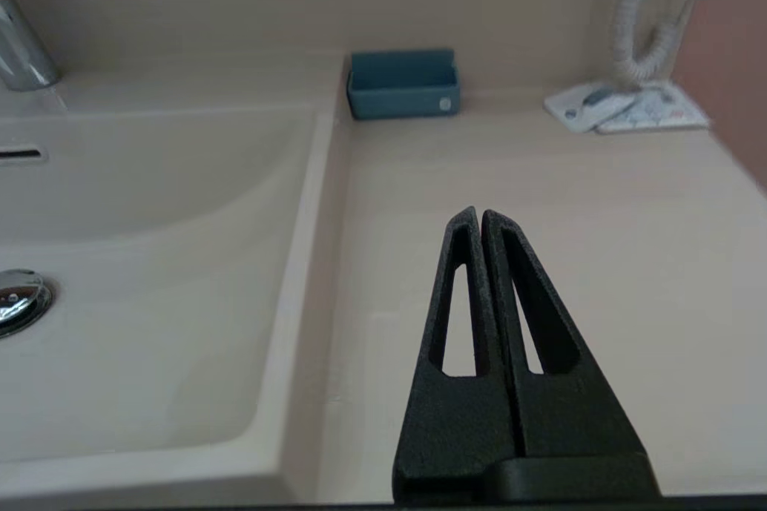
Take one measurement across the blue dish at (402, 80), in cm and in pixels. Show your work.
Physical span ≈ 7.4 cm
Endpoints: (401, 50), (404, 118)
Span in pixels = √((404 − 401)² + (118 − 50)²) = 68 px
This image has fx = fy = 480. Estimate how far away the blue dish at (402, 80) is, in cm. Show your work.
Depth = focal length × physical span ÷ span in pixels = 480 × 7.4 ÷ 68 = 52.2 cm
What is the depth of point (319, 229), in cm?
33.8
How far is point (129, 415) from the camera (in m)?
0.33
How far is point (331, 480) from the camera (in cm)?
27.0
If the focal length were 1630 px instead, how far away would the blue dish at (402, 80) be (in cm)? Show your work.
Depth = focal length × physical span ÷ span in pixels = 1630 × 7.4 ÷ 68 = 177.4 cm
